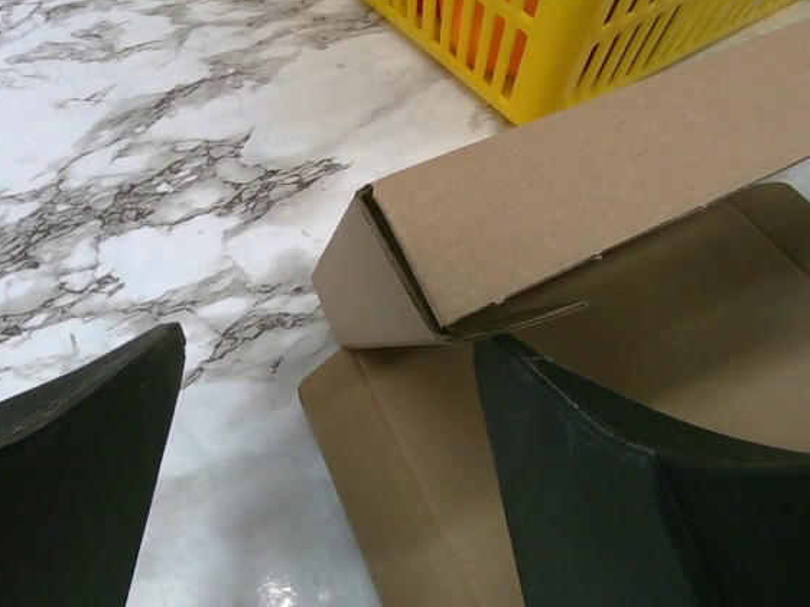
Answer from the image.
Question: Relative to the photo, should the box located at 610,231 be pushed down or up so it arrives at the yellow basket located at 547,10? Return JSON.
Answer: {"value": "up"}

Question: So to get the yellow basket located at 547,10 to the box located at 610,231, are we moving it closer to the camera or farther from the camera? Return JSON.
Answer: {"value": "closer"}

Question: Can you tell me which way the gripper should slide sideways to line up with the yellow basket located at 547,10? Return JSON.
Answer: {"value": "right"}

